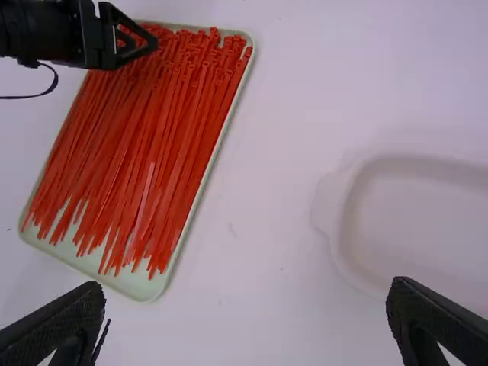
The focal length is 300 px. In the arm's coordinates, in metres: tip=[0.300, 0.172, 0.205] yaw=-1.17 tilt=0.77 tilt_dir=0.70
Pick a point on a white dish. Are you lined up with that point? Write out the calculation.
White dish: at (415, 218)
Spot straight below the gripper: (310, 279)
Error right in the picture ≈ 0.109 m
Error up in the picture ≈ 0.059 m
Picture right, in the arm's axes = (cos(yaw), sin(yaw)) = (cos(-1.17), sin(-1.17)) = (0.390, -0.921)
Picture up, in the arm's axes = (-sin(yaw), cos(yaw)) = (0.921, 0.390)
Move = error right × picture right + error up × picture up = 0.109 × (0.390, -0.921) + 0.059 × (0.921, 0.390) = (0.097, -0.077) m
New position = tip + move = (0.300, 0.172) + (0.097, -0.077) = (0.397, 0.095) m
Distance to move = √(0.097² + (-0.077)²) = 0.124 m
Lined up (within 0.02 m)? 0.124 ≥ 0.02, so no
